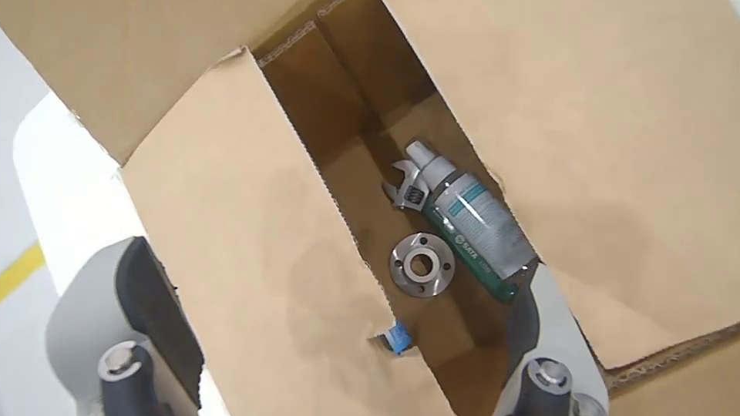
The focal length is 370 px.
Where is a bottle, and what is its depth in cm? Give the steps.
Position in the image: (483, 233)
Opposite edges: (442, 237), (492, 194)
Size in pixels = sqrt((492 - 442)^2 + (237 - 194)^2) = 66 px
Actual size: about 4.8 cm
Depth = focal length * actual size / size in pixels = 370 * 4.8 / 66 = 26.9 cm
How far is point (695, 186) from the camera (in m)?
0.13
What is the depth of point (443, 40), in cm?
17.4
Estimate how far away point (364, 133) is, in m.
0.34
